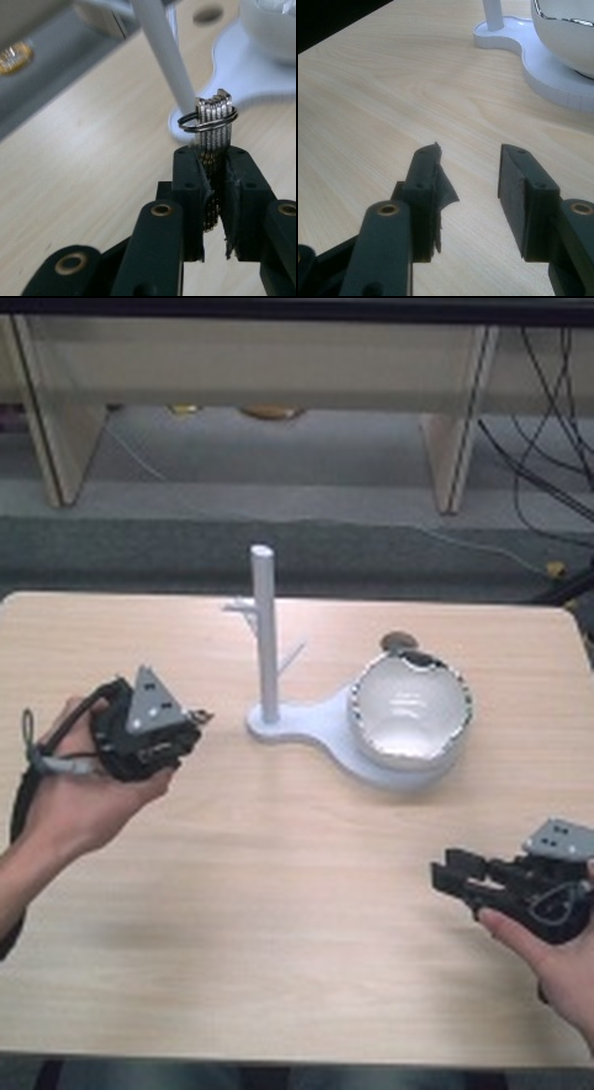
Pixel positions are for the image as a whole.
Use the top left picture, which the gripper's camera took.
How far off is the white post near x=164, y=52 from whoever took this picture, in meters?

0.207 meters

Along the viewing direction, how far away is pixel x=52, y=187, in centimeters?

33.1 centimeters

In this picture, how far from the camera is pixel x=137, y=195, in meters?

0.276 meters

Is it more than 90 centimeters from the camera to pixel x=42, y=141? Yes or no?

no

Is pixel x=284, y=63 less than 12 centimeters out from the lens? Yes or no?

no

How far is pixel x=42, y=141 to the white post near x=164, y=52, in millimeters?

246 millimeters

